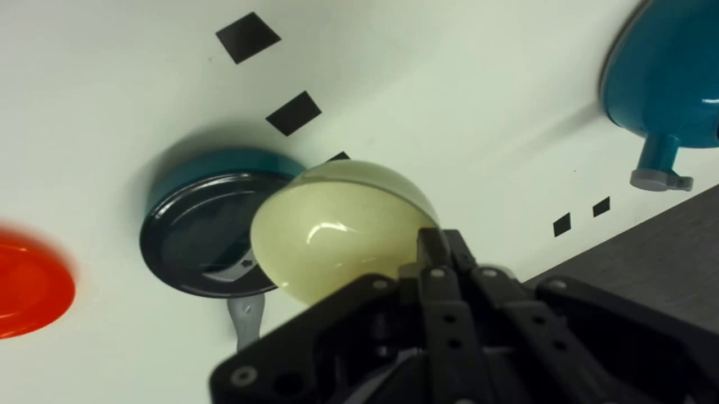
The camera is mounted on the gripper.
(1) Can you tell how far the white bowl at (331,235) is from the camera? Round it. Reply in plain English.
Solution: 19 cm.
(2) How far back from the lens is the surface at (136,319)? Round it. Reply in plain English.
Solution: Its depth is about 32 cm.
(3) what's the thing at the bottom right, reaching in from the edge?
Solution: a black robot gripper
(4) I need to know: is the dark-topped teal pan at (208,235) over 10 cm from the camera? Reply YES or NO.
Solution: YES
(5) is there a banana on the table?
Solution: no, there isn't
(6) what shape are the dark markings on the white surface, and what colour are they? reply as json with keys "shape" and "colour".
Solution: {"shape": "rectangle", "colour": "black"}
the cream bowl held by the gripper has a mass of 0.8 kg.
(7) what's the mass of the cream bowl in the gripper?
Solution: 0.8 kg
